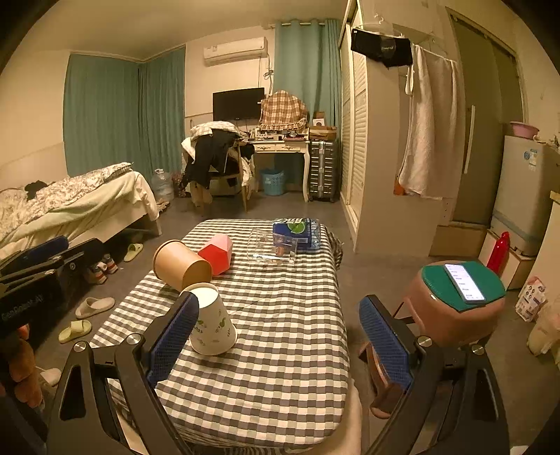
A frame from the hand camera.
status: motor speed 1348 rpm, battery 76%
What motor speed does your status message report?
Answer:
1348 rpm
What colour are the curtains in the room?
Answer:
The curtains are teal green.
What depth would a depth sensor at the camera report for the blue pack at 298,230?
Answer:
around 0.48 m
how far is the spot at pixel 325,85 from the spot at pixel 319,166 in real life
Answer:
around 1.14 m
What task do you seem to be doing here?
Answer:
Handling paper cups on a table
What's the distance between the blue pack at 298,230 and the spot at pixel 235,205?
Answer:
around 2.03 m
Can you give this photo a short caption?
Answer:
Cups on a checked tablecloth in a bedroom
